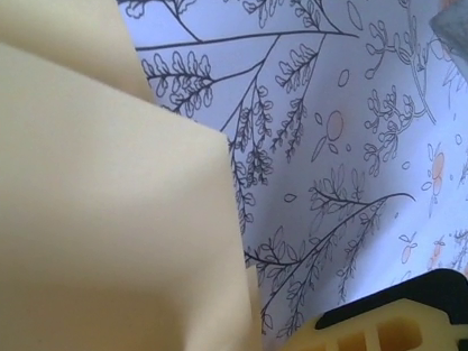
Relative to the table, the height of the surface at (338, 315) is 1.7 centimeters.
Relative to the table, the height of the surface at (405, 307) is 3.3 centimeters.
